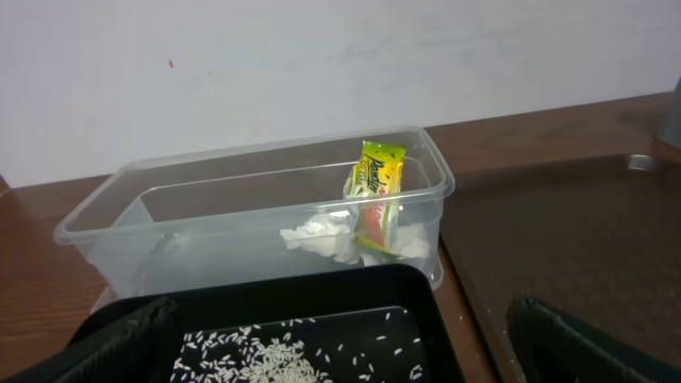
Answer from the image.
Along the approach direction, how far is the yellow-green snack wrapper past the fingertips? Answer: 24.2 centimetres
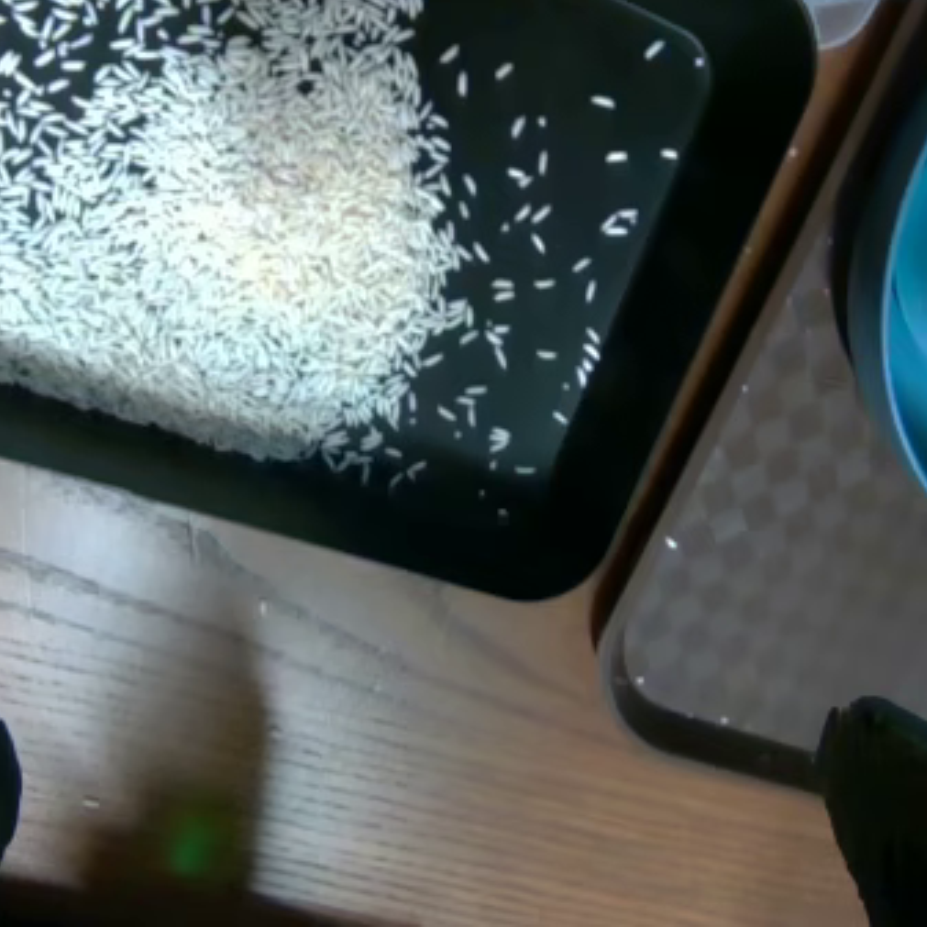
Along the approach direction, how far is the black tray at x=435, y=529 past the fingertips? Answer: 18.3 centimetres
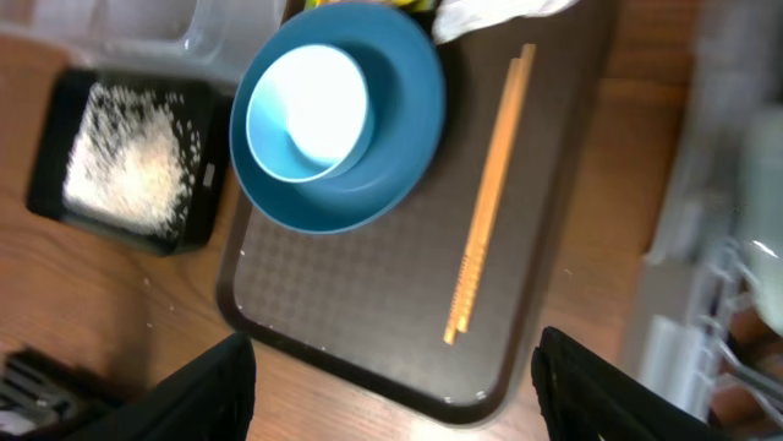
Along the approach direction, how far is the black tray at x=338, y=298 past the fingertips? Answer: 23.2 centimetres
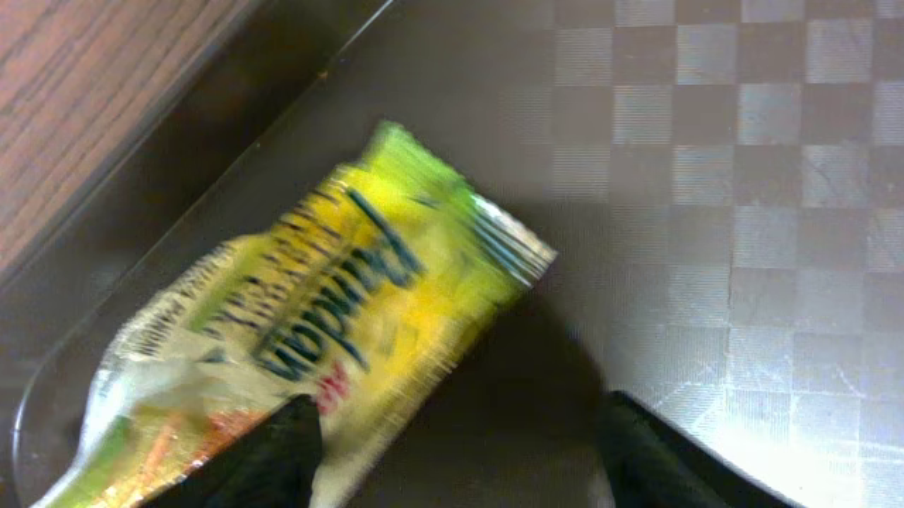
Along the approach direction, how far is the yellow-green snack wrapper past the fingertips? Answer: 1.0 centimetres
